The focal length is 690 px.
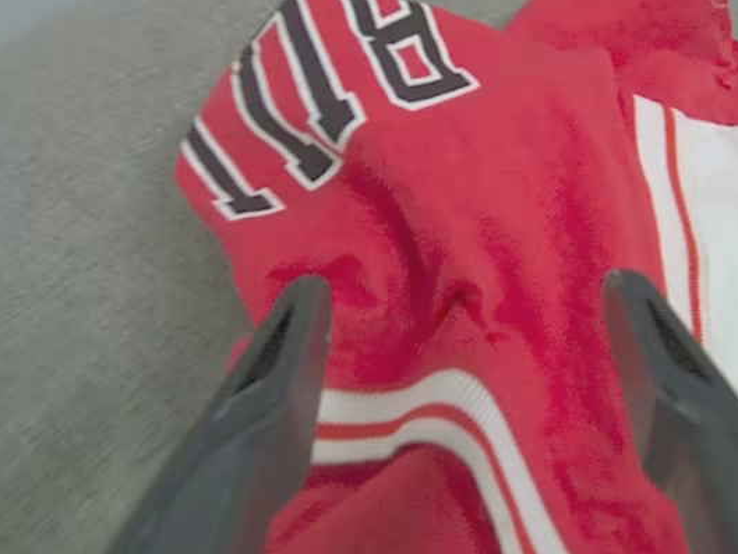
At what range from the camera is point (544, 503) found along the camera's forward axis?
15.1cm

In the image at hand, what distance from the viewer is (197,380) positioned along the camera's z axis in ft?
0.697

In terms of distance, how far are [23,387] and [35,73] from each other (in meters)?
0.126

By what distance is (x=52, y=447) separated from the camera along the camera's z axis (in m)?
0.200

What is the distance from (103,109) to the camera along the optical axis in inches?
10.38

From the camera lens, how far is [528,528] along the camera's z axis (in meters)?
0.149

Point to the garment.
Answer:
(477, 183)

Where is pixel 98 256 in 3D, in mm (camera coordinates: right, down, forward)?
(-84, -7, 233)

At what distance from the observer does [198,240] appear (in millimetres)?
238

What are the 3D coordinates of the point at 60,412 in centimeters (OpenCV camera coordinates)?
(-8.2, 3.6, 20.5)

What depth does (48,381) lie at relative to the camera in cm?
21.0

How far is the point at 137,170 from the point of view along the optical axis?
25.1 cm
